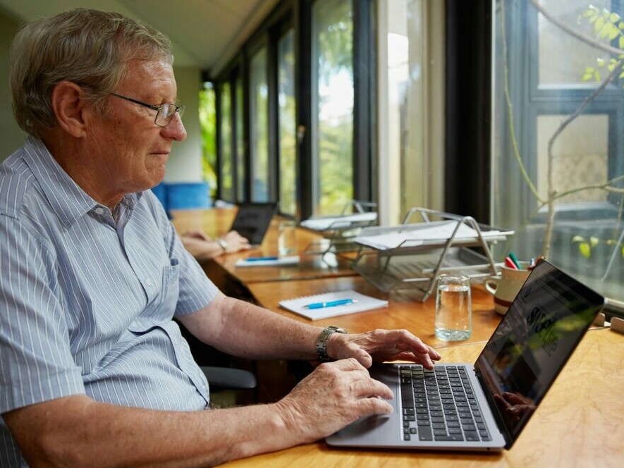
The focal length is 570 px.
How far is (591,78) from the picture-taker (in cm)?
151

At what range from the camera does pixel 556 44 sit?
1.63 m

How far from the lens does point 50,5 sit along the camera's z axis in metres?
1.41

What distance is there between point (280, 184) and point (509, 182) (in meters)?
2.81

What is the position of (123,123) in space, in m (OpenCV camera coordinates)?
(-0.36, -0.21, 1.09)

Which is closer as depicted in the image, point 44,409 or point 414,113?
point 44,409

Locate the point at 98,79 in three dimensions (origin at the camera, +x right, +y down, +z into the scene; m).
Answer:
(-0.39, -0.28, 1.05)

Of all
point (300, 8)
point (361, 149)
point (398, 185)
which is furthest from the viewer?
point (300, 8)

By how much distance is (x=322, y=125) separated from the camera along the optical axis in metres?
3.57

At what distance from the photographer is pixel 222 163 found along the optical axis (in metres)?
6.23

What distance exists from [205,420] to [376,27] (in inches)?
72.6

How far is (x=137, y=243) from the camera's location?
1.23 m

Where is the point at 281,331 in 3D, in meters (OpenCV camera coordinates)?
(-0.07, 0.22, 1.31)

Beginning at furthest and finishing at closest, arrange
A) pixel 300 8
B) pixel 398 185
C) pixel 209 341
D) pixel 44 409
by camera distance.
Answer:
pixel 300 8 → pixel 398 185 → pixel 209 341 → pixel 44 409

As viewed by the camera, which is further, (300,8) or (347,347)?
(300,8)

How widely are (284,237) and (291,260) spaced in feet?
2.28

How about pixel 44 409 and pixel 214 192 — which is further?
pixel 214 192

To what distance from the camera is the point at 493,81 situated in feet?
6.42

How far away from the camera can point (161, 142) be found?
45.7 inches

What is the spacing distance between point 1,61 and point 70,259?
1.11m

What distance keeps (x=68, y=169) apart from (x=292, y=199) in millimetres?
3267

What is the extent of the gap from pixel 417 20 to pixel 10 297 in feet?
5.84

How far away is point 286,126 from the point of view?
4.31 m
